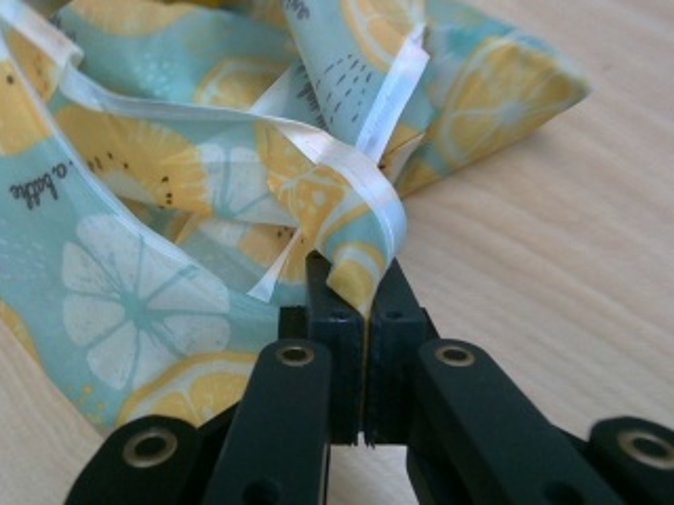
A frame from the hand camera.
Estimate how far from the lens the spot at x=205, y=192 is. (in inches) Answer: ~4.9 in.
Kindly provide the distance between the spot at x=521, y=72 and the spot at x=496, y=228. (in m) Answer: ~0.050 m.
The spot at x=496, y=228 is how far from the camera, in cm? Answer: ~15.9 cm.
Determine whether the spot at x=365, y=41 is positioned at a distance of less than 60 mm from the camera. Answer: No.
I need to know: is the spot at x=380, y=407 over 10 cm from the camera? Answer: No.
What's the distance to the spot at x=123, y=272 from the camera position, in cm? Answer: ~9.7 cm.
